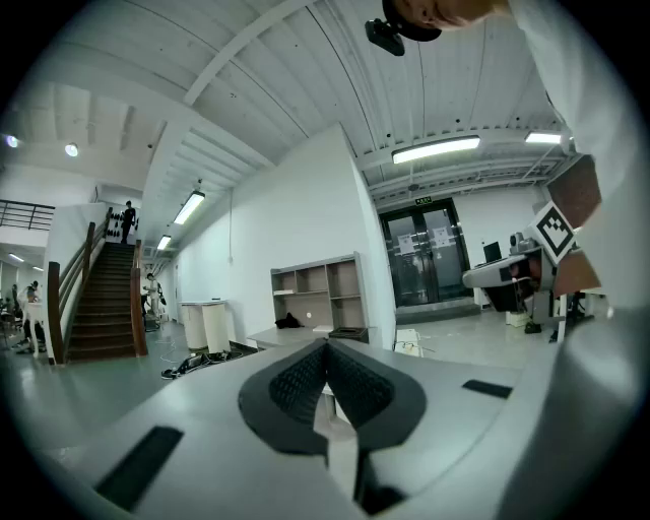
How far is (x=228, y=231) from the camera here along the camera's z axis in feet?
7.44

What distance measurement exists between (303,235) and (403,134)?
6.634 ft

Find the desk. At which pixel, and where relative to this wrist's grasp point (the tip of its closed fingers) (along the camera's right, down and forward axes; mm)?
(296, 334), offset (-246, 571, 1114)

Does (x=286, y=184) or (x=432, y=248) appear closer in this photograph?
(x=286, y=184)

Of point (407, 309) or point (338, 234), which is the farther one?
point (407, 309)

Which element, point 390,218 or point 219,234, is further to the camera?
point 390,218

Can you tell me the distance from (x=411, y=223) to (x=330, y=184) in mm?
2906

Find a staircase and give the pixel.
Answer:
(103, 306)

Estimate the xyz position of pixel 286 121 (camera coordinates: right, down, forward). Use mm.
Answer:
(-425, -1617, 1365)

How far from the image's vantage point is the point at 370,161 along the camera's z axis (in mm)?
2002

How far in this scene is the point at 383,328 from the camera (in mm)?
1210

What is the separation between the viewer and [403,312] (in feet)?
10.77

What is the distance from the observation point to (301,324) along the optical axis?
1.48 m

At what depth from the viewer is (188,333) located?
5.839 feet

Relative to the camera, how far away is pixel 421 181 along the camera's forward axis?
234.2cm

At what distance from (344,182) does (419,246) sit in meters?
2.90

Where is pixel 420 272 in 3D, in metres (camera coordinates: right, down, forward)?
(2.310, 0.261, 3.285)

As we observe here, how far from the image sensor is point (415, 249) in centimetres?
337.8

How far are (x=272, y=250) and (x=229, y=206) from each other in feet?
4.77
